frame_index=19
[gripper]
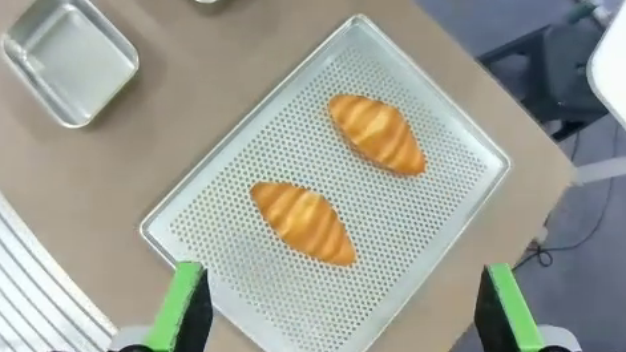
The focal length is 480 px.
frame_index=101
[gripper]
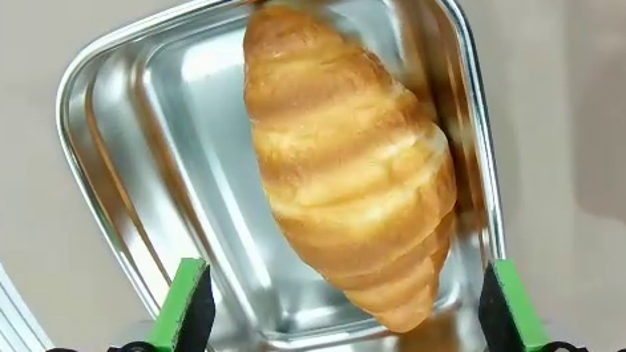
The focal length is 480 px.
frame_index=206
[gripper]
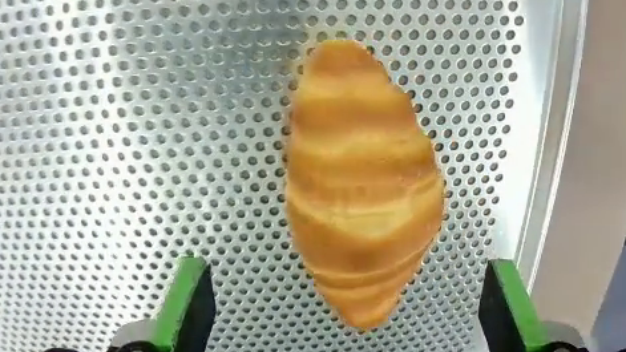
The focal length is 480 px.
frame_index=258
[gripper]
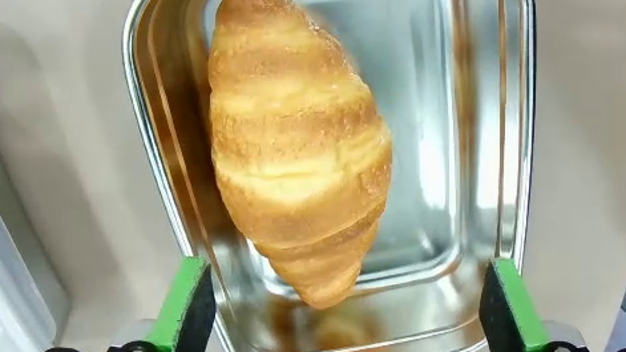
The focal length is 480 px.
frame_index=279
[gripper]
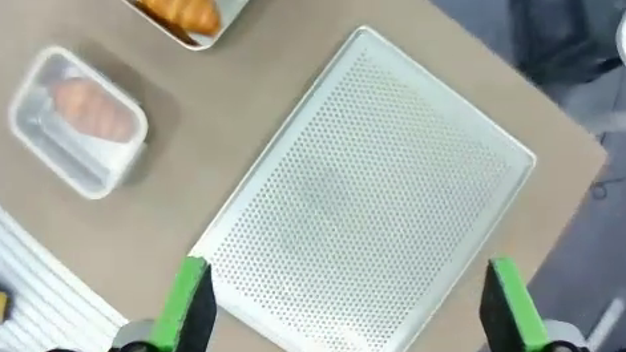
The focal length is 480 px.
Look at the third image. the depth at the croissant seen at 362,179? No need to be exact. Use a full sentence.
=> Along the camera's viewing axis, the croissant seen at 362,179 is 18 centimetres out.
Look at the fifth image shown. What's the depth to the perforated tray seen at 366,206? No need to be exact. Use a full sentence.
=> In camera coordinates, the perforated tray seen at 366,206 has a depth of 62 centimetres.
